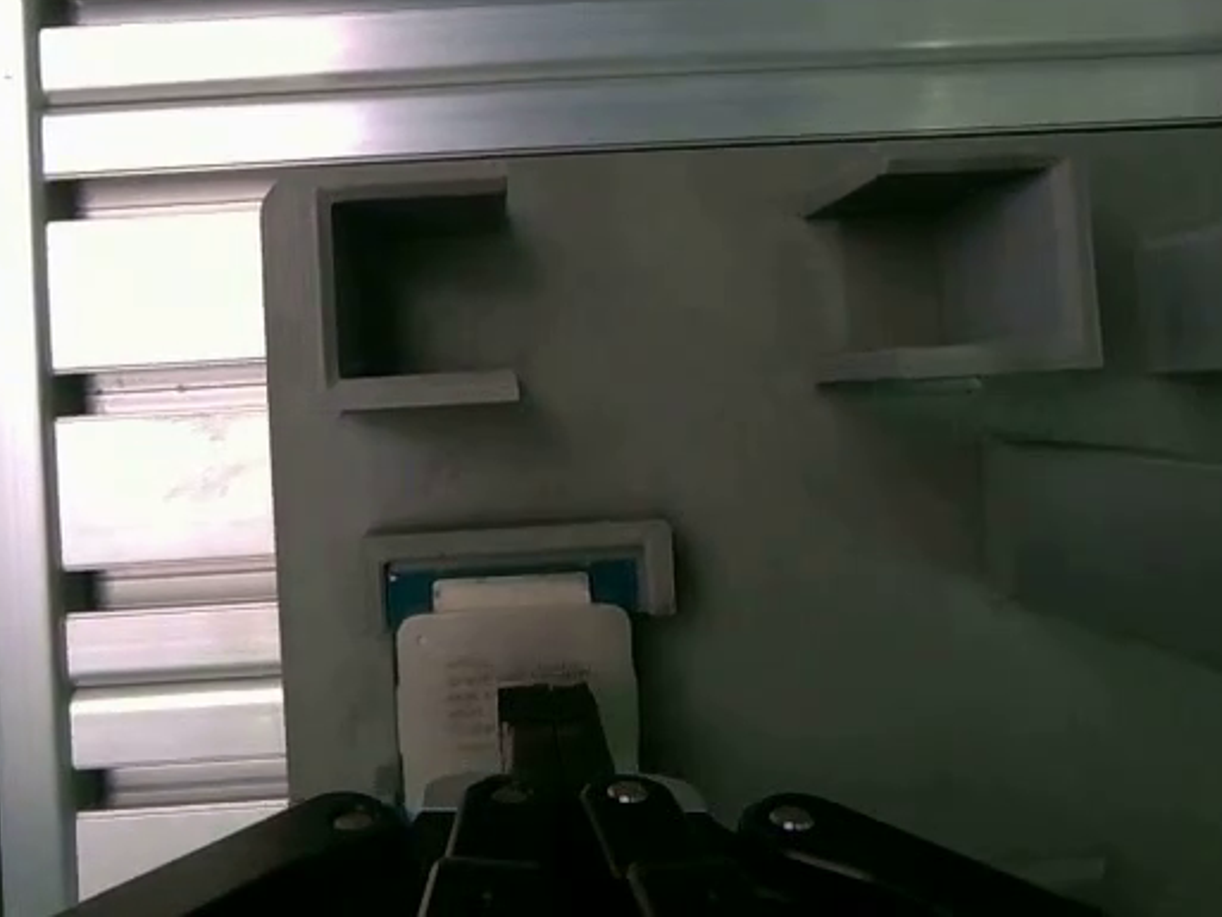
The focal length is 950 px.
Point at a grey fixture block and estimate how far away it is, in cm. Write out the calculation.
Pixel: (963, 251)
Opposite edges: (841, 272), (1093, 254)
Size in the image = sqrt((1093 - 841)^2 + (272 - 254)^2) = 253 px
True size: about 4.7 cm
Depth = focal length * true size / size in the image = 950 * 4.7 / 253 = 17.6 cm
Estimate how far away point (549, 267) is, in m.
0.188
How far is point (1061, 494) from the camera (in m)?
0.168
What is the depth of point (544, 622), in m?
0.170
